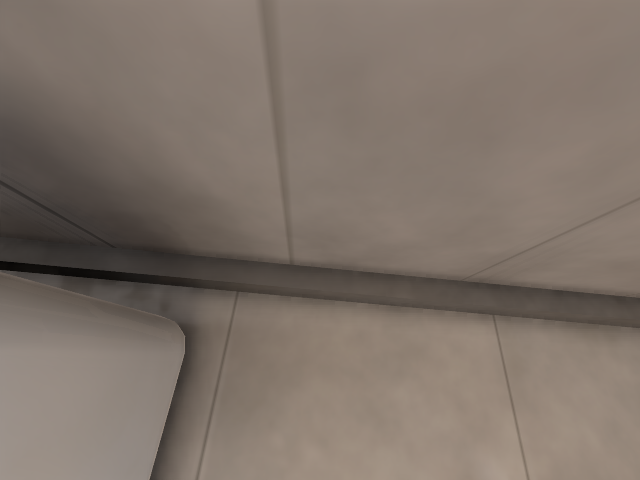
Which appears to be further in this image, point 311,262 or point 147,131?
point 311,262

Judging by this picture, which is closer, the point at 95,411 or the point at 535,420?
the point at 95,411

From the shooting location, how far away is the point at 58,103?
6.50 inches

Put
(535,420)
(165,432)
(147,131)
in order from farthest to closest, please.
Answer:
(535,420) → (165,432) → (147,131)

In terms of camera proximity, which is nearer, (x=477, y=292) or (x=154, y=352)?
(x=154, y=352)

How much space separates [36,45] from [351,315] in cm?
46.7

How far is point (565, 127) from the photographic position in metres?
0.153

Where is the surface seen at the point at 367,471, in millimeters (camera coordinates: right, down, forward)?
(72, 349, 374)

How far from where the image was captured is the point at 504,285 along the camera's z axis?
44.0 cm

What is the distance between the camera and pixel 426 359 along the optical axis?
445 millimetres

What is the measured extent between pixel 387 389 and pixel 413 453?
0.301ft

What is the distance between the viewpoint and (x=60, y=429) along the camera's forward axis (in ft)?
0.632

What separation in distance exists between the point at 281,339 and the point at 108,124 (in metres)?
0.380

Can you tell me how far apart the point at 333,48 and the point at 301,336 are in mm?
422

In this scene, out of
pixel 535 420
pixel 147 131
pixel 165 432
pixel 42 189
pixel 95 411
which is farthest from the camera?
pixel 535 420

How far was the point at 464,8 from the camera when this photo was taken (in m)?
0.106

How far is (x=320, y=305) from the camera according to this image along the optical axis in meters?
0.472

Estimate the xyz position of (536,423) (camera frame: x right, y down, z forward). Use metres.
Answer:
(0.363, 0.308, 0.415)

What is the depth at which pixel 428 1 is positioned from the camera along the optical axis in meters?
0.105

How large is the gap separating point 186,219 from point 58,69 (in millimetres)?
177

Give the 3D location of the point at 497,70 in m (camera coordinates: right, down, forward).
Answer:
(0.091, -0.087, 0.127)

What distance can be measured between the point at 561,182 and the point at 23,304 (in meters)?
0.402

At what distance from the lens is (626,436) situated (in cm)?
41.7
